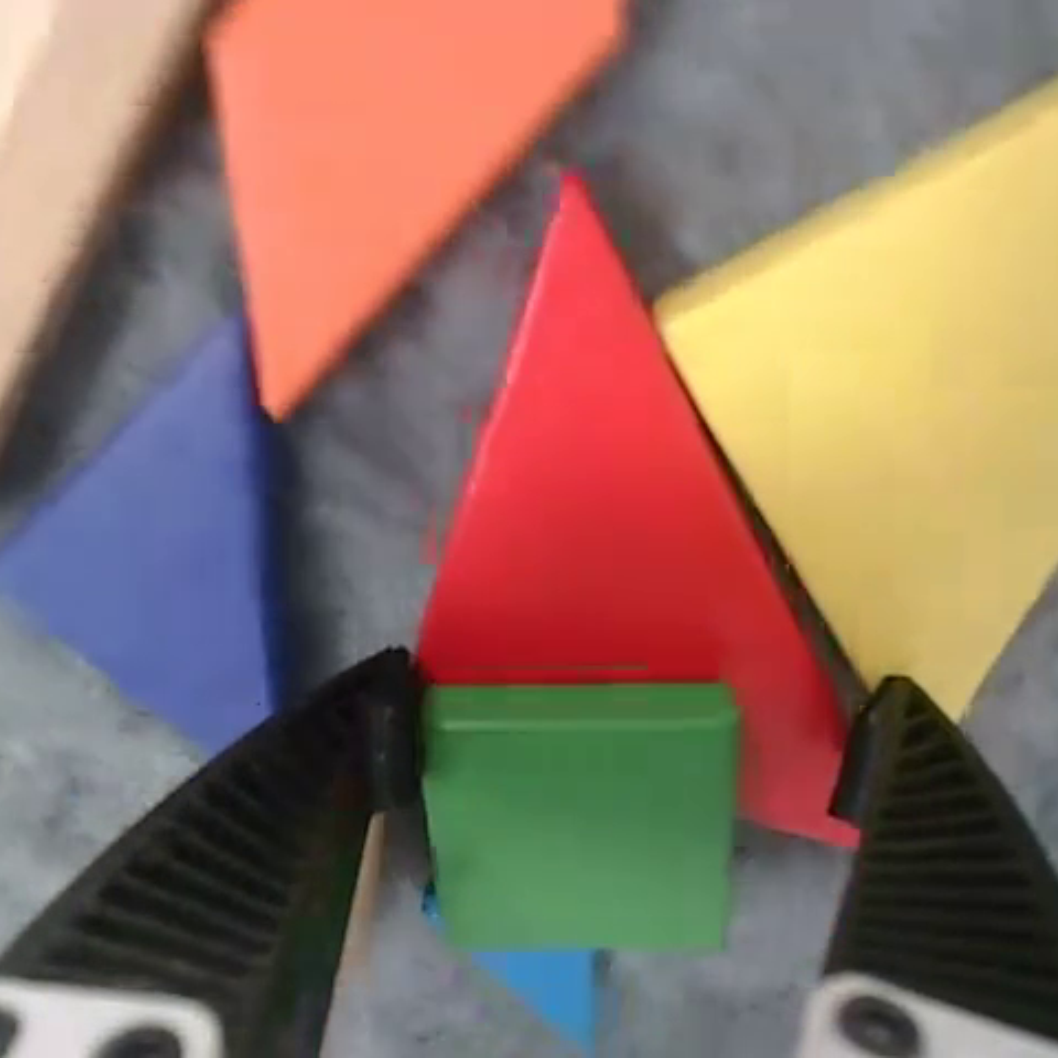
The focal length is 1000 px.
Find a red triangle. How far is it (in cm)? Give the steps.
Pixel: (600, 560)
Edge pixels: (419, 652), (734, 499)
Size in pixels = sqrt((734 - 419)^2 + (652 - 499)^2) = 350 px
Actual size ≈ 4.0 cm
Distance from the camera = focal length * actual size / size in pixels = 1000 * 4.0 / 350 = 11.4 cm
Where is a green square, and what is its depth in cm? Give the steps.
Pixel: (583, 803)
Edge pixels: (428, 817), (732, 817)
Size in pixels = 732 - 428 = 304 px
Actual size ≈ 3.5 cm
Distance from the camera = focal length * actual size / size in pixels = 1000 * 3.5 / 304 = 11.5 cm
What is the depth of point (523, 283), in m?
0.099
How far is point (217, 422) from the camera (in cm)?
10.2
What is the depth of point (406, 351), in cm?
10.3
